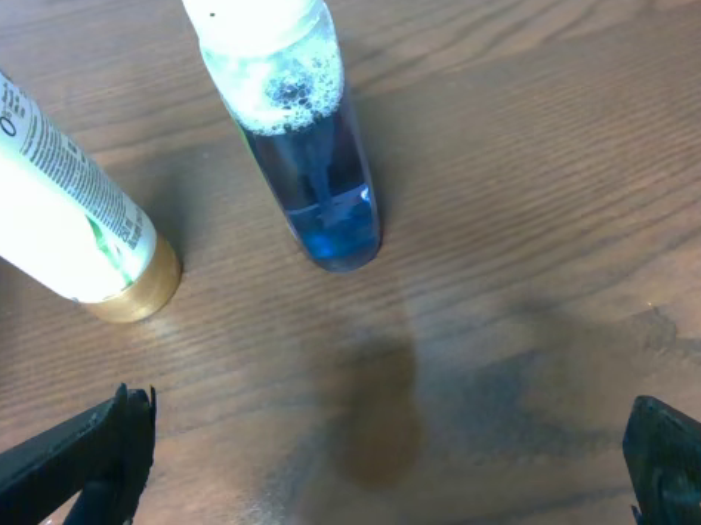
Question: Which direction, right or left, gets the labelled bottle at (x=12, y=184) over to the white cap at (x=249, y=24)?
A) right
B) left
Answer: A

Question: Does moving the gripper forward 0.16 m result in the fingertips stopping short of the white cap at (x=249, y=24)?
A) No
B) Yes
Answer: A

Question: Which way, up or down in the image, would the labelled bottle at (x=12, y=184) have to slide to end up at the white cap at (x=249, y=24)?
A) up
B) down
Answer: A

